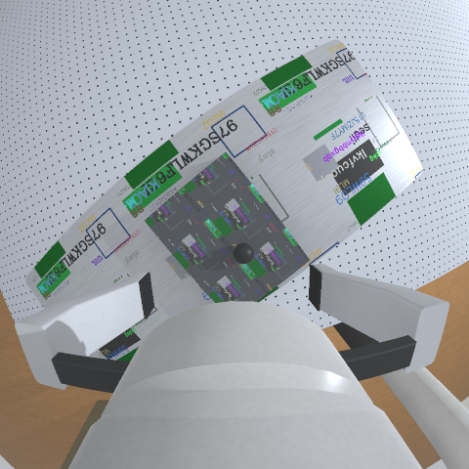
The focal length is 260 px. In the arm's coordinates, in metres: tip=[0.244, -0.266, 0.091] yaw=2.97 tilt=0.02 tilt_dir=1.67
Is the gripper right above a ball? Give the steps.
Ball: pixel (243, 253)
Spot straight below the gripper: (227, 236)
Error right in the image ~ 0.017 m
Error up in the image ~ -0.017 m
Image right, in the arm's axes = (cos(yaw), sin(yaw)) = (cos(2.97), sin(2.97)) = (-0.985, 0.171)
Image up, in the arm's axes = (-sin(yaw), cos(yaw)) = (-0.171, -0.985)
Move = error right * image right + error up * image up = 0.017 * (-0.985, 0.171) + (-0.017) * (-0.171, -0.985) = (-0.014, 0.020) m
Target = tip + move = (0.244, -0.266) + (-0.014, 0.020) = (0.230, -0.246) m
Length of the move = sqrt((-0.014)**2 + 0.020**2) = 0.024 m
Lined up (within 0.02 m)? 0.024 >= 0.02, so no
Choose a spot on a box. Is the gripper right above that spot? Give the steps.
Box: pixel (223, 225)
Spot straight below the gripper: (227, 236)
Error right in the image ~ -0.006 m
Error up in the image ~ 0.014 m
Image right, in the arm's axes = (cos(yaw), sin(yaw)) = (cos(2.97), sin(2.97)) = (-0.985, 0.171)
Image up, in the arm's axes = (-sin(yaw), cos(yaw)) = (-0.171, -0.985)
Move = error right * image right + error up * image up = -0.006 * (-0.985, 0.171) + 0.014 * (-0.171, -0.985) = (0.004, -0.015) m
Target = tip + move = (0.244, -0.266) + (0.004, -0.015) = (0.248, -0.281) m
Length of the move = sqrt(0.004**2 + (-0.015)**2) = 0.016 m
Lined up (within 0.02 m)? 0.016 < 0.02, so yes
